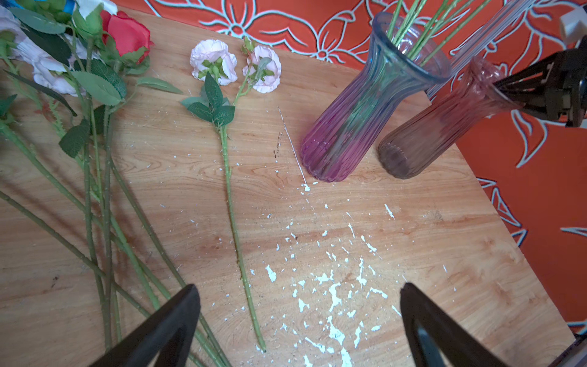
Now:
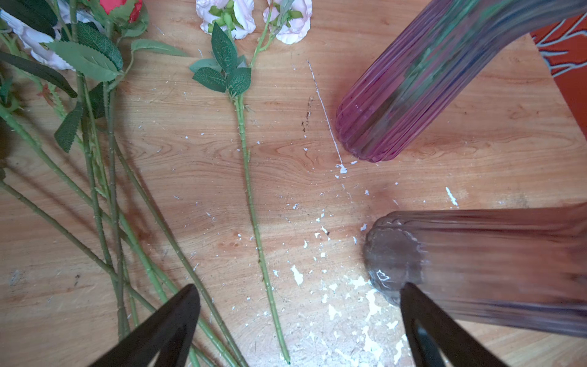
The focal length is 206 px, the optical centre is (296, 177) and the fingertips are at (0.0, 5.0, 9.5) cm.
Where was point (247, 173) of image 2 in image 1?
[228, 187]
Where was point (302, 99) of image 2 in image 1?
[274, 133]
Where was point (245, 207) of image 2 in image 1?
[225, 215]
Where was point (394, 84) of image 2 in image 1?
[339, 125]
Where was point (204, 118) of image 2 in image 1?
[192, 142]
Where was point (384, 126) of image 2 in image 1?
[335, 155]
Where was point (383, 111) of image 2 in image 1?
[333, 144]
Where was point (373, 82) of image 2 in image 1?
[325, 123]
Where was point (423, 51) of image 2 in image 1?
[356, 103]
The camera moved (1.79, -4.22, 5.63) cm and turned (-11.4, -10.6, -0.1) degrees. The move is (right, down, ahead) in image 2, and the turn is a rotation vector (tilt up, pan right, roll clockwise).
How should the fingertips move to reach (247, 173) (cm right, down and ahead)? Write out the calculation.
Match in image 1: (228, 187)
Lens distortion: small
With the camera's turn undone = (228, 187) rotated by (11.4, 10.6, 0.1) degrees = (268, 146)
Shift in y = 146 − 173 = -27 px
Pixels from centre = 146 − 177 = -31 px
Depth = (focal length × move down − pixels from centre × move ahead) ÷ shift = (206 × (-4.22) − (-31) × 5.63) ÷ (-27) = (-869.32 − (-174.53)) ÷ (-27) = -694.79 ÷ (-27) = 25.7 cm
Right of the camera = (x − centre x) × depth ÷ focal length = (247 − 296) × 25.7 ÷ 206 = -6.1 cm
Down from the camera = (y − centre y) × depth ÷ focal length = (173 − 177) × 25.7 ÷ 206 = -0.5 cm
Offset = (right, down, depth) − fingertips = (-6.1, -0.5, 25.7) − (0.0, 5.0, 9.5) = (-6.1, -5.5, 16.2) cm
Would closing now pinch that exact spot? no
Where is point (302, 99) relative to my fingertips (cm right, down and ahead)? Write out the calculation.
Match in image 1: (274, 133)
Lens distortion: small, but non-square pixels can throw off triangulation
Estimated depth ≈ 30.8 cm
Right of the camera ≈ 0.9 cm
Down from the camera ≈ -10.9 cm
Offset = (right, down, depth) − fingertips = (0.9, -10.9, 30.8) − (0.0, 5.0, 9.5) = (0.9, -15.9, 21.3) cm
Would closing now pinch that exact spot? no
